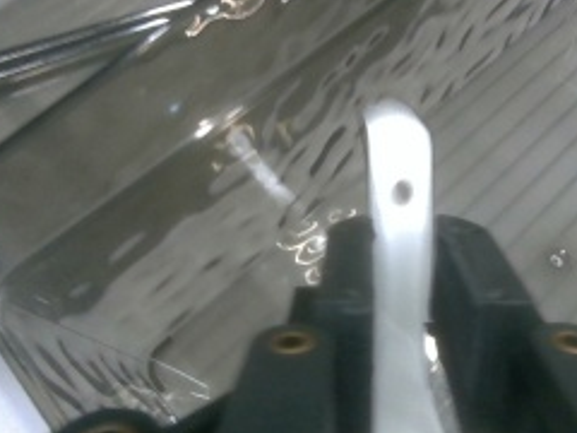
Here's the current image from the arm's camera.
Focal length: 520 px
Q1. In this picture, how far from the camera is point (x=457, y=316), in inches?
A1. 3.2 in

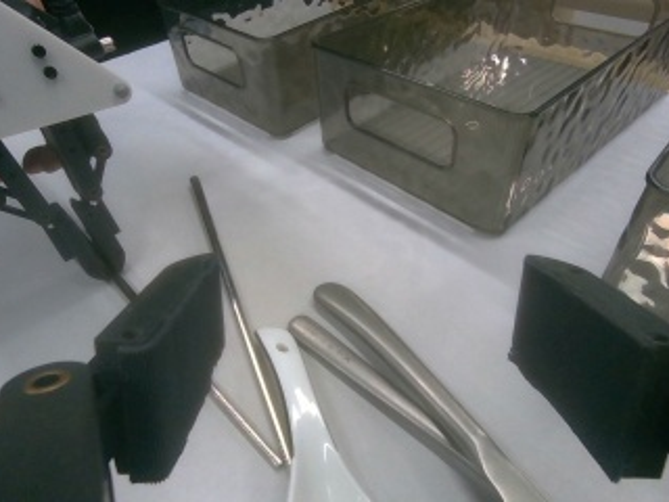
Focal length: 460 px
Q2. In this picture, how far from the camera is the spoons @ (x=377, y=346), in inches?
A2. 8.3 in

